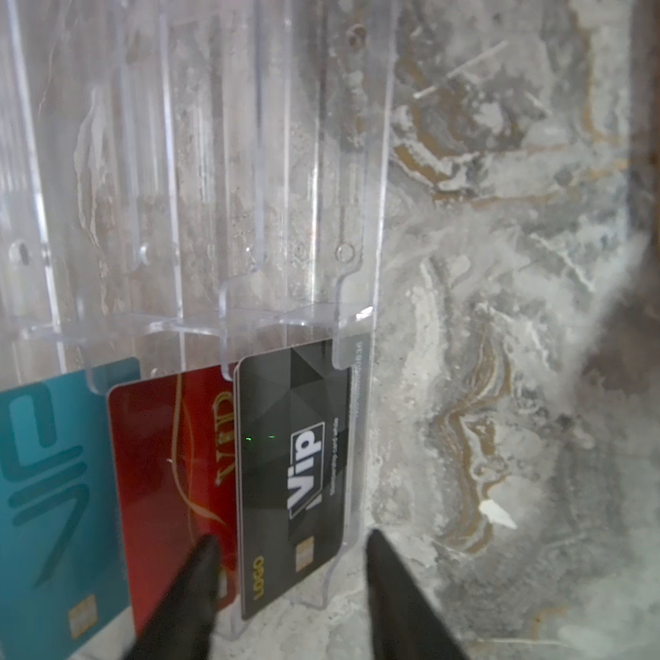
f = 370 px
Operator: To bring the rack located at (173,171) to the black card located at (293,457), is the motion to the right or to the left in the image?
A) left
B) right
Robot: B)
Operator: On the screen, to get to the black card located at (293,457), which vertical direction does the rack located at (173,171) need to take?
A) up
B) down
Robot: B)
